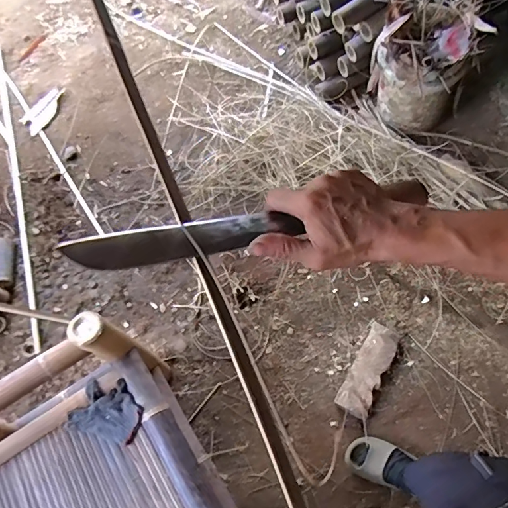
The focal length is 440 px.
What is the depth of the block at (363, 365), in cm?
138.4
